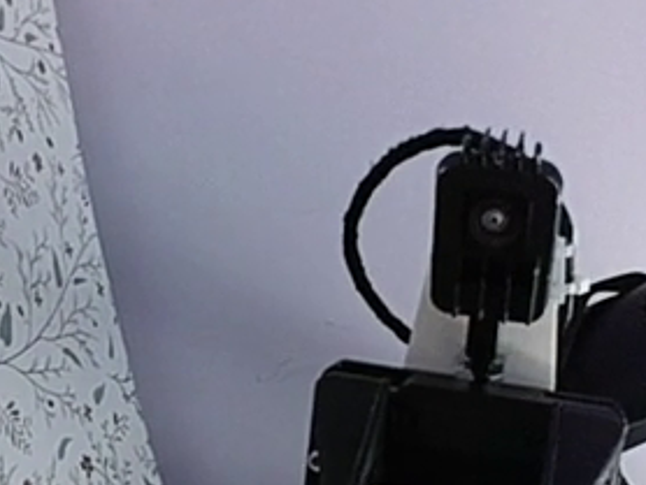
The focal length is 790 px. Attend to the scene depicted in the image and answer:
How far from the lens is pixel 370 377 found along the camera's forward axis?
0.804ft

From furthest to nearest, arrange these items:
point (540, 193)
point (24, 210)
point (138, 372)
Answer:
1. point (138, 372)
2. point (24, 210)
3. point (540, 193)

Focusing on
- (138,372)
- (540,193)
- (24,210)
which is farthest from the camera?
(138,372)

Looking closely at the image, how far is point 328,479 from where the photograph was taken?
7.89 inches

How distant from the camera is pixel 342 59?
0.765 m

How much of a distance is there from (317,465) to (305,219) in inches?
22.13

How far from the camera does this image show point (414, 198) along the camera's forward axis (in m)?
0.755

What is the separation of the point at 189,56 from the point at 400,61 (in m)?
0.209

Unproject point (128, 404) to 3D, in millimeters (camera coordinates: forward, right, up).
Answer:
(698, -178, -145)

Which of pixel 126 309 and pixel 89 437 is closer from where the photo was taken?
pixel 89 437

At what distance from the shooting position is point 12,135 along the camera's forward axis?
0.593m

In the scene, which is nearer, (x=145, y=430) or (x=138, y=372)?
(x=145, y=430)

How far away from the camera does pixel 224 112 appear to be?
2.536 feet

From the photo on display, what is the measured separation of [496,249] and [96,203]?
2.023ft

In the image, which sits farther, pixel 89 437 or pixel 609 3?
pixel 609 3

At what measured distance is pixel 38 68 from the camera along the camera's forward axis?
673 mm

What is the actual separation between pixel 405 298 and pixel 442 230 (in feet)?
1.729

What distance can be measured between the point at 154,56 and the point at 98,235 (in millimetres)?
188

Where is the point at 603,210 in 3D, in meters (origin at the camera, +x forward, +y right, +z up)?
(0.740, 0.271, 0.036)

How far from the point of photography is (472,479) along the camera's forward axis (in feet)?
0.777

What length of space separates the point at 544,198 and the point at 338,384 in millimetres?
82

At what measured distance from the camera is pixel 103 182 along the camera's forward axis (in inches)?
30.65

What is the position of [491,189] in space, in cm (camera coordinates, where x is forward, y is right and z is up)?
(22.2, 4.8, 1.6)
